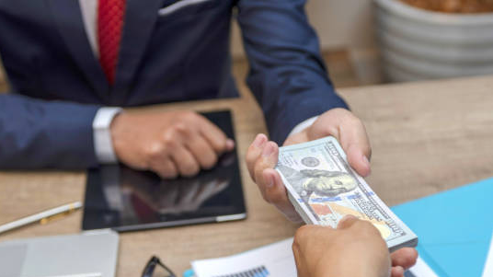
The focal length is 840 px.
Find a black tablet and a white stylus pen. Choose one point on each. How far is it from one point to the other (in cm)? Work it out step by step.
Black tablet: at (166, 197), depth ~ 95.0 cm
White stylus pen: at (28, 221), depth ~ 92.6 cm
Offset across the image ~ 15.1 cm
Depth offset = 95.0 - 92.6 = 2.4 cm
Straight-line distance = sqrt(offset across the image**2 + depth offset**2) = sqrt(15.1**2 + 2.4**2) = 15.3 cm
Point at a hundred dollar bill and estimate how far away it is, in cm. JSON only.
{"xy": [335, 190], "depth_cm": 81.2}
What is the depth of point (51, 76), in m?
1.161
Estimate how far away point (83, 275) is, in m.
0.857
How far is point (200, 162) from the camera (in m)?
0.978
